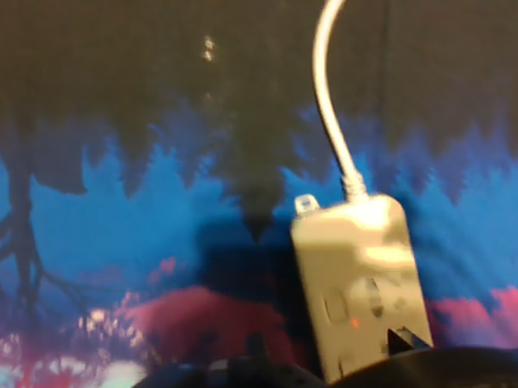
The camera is 36.3 cm above the table.
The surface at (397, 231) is 2.8 cm above the table.
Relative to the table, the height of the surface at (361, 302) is 3.0 cm.
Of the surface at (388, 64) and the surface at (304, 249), the surface at (304, 249) is higher.
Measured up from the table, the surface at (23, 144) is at 0.0 cm.
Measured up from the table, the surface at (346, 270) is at 2.8 cm.
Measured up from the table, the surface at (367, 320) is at 3.1 cm.
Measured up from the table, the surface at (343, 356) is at 3.0 cm.
